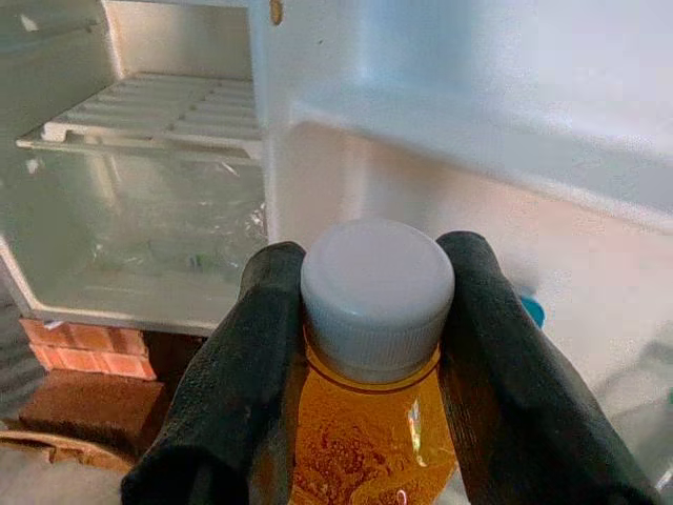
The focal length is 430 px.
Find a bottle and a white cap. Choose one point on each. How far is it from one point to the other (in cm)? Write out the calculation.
Bottle: pixel (372, 444), depth: about 9.5 cm
White cap: pixel (376, 279), depth: about 7.6 cm
Gap across the image: about 3.8 cm
Depth gap = 9.5 - 7.6 = 1.9 cm
Total distance = sqrt(gap across the image^2 + depth gap^2) = sqrt(3.8^2 + 1.9^2) = 4.2 cm
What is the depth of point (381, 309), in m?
0.070
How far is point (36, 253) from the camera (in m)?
0.594
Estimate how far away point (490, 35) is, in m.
0.219
